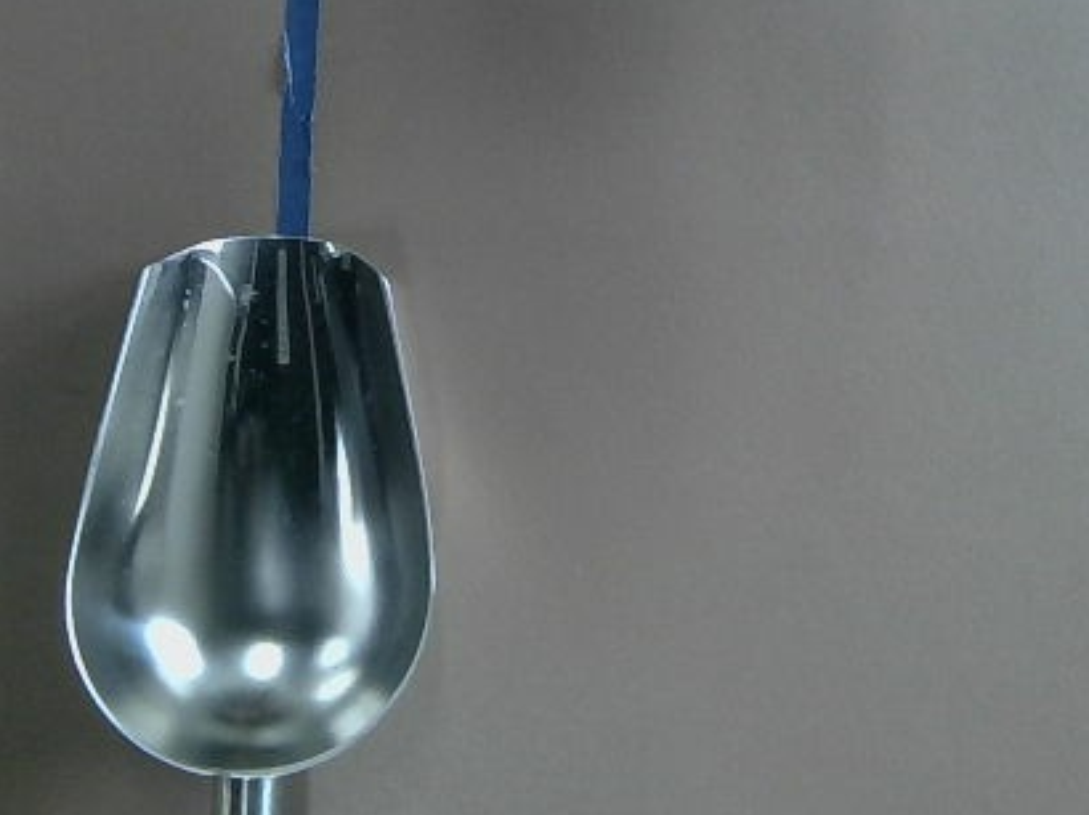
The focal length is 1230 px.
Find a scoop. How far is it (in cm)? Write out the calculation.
Pixel: (253, 545)
Endpoints: (72, 561), (424, 632)
Apparent size = √((424 - 72)² + (632 - 561)²) = 359 px
Actual size ≈ 9.7 cm
Depth = focal length · actual size / apparent size = 1230 · 9.7 / 359 = 33.2 cm
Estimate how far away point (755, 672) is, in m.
0.37
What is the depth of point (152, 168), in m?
0.37
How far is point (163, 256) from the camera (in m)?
0.37
